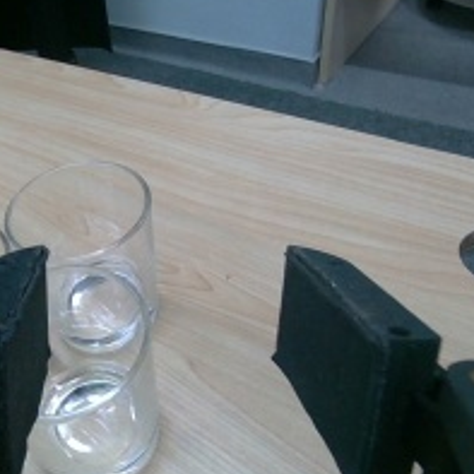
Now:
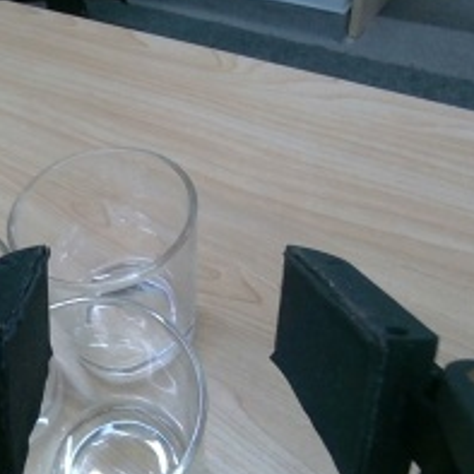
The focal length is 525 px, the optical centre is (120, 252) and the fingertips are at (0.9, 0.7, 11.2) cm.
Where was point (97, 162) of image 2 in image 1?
[76, 181]
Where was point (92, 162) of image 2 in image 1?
[72, 181]
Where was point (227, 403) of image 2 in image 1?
[181, 366]
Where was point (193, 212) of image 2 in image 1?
[147, 210]
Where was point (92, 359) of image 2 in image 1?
[72, 334]
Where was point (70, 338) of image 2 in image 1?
[56, 319]
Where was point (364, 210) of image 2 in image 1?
[298, 217]
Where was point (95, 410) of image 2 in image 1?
[73, 372]
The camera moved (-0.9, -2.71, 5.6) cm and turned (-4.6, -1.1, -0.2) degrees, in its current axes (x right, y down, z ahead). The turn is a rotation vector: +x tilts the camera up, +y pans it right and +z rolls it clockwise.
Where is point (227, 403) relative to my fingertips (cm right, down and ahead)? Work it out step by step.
Match in image 1: (181, 366)
Lens distortion: small
With the camera's turn undone = (181, 366) rotated by (4.6, 1.1, 0.2) degrees = (190, 323)
Shift in y = 323 - 403 = -80 px
Pixels from centre = 323 - 252 = 71 px
Depth = (focal length * move down - pixels from centre * move ahead) / shift = (525 * (-2.71) - 71 * 5.6) / (-80) = (-1422.75 - 397.6) / (-80) = -1820.35 / (-80) = 22.8 cm
Right of the camera = (x - centre x) * depth / focal length = (227 - 120) * 22.8 / 525 = 4.6 cm
Down from the camera = (y - centre y) * depth / focal length = (403 - 252) * 22.8 / 525 = 6.6 cm
Offset = (right, down, depth) - fingertips = (4.6, 6.6, 22.8) - (0.9, 0.7, 11.2) = (3.7, 5.9, 11.6) cm
Is that point where the fingertips would close? no
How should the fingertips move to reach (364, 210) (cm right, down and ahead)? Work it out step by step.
Match in image 1: (298, 217)
Lens distortion: small
With the camera's turn undone = (298, 217) rotated by (4.6, 1.1, 0.2) degrees = (311, 175)
Shift in x = 311 - 364 = -53 px
Pixels from centre = 311 - 120 = 191 px
Depth = (focal length * move right - pixels from centre * move ahead) / shift = (525 * (-0.9) - 191 * 5.6) / (-53) = (-472.5 - 1069.6) / (-53) = -1542.1 / (-53) = 29.1 cm
Right of the camera = (x - centre x) * depth / focal length = (364 - 120) * 29.1 / 525 = 13.5 cm
Down from the camera = (y - centre y) * depth / focal length = (210 - 252) * 29.1 / 525 = -2.3 cm
Offset = (right, down, depth) - fingertips = (13.5, -2.3, 29.1) - (0.9, 0.7, 11.2) = (12.6, -3.0, 17.9) cm
Is that point where the fingertips would close? no
